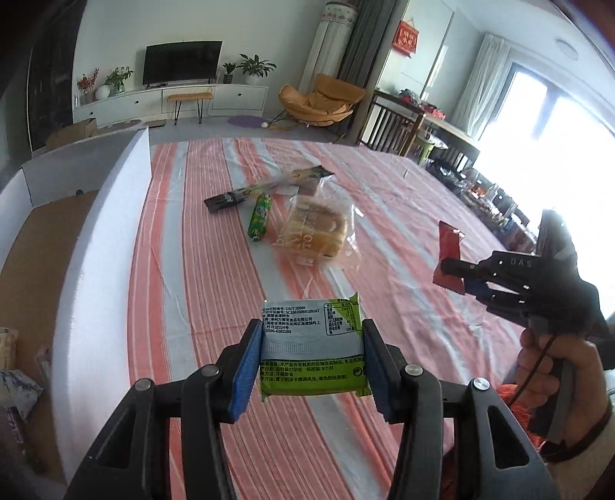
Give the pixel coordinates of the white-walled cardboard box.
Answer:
[103, 239]

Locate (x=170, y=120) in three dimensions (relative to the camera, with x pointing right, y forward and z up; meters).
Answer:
(-1.501, 1.879, 1.552)

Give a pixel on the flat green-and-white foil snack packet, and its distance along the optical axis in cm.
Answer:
[312,348], 10.6 cm

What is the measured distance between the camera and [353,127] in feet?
7.58

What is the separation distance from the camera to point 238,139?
52.2 cm

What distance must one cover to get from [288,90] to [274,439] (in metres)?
2.32

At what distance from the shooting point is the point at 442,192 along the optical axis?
0.65 m

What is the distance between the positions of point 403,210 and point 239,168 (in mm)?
344

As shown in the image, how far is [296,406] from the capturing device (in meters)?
0.18

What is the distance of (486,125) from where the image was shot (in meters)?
2.12

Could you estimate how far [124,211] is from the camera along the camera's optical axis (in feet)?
0.67

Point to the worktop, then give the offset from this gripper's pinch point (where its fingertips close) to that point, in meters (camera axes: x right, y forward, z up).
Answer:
[184, 250], offset (-0.150, 0.126, 0.052)

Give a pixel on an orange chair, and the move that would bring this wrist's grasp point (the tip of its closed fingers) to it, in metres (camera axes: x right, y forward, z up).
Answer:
(318,100), offset (0.085, 1.764, 1.618)

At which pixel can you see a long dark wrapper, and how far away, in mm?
(265, 187), 351 mm

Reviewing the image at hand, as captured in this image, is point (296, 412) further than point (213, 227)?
No

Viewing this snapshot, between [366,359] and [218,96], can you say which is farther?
[218,96]

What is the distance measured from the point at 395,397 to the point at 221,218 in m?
0.31

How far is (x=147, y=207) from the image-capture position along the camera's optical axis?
28.6 centimetres

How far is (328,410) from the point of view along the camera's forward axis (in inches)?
7.13

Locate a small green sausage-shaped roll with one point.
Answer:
(259, 217)

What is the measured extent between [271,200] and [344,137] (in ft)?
8.17

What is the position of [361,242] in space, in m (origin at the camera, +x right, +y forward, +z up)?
(0.077, 0.351, 0.033)

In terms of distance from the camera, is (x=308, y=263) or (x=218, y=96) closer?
(x=308, y=263)
